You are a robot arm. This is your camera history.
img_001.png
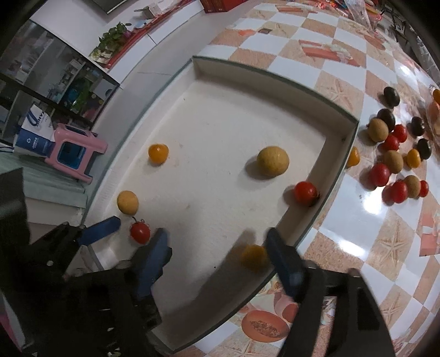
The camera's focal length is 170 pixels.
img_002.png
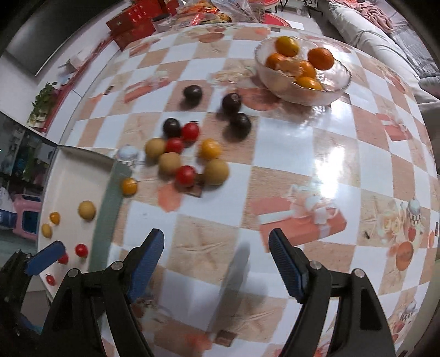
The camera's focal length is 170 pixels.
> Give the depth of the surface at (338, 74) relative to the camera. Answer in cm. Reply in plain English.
14.0 cm.
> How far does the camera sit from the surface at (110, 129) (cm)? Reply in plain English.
23.2 cm, roughly.
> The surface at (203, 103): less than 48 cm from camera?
yep
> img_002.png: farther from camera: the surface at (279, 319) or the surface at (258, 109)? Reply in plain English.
The surface at (258, 109) is the more distant one.
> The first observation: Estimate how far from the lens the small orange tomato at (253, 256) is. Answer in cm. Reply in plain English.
Approximately 12.5 cm.
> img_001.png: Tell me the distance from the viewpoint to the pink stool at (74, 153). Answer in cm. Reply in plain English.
That's 101.0 cm.
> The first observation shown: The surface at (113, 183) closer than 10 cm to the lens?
nope
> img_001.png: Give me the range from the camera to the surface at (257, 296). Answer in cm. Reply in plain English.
That's 13.4 cm.
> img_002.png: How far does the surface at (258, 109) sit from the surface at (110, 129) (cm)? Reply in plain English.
Somewhere around 23.3 cm.
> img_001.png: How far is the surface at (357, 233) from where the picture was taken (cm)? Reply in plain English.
It's 11.4 cm away.
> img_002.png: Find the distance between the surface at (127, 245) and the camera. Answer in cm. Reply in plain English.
I'd say 17.8 cm.
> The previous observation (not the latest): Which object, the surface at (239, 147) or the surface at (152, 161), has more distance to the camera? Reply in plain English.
The surface at (152, 161) is deeper.
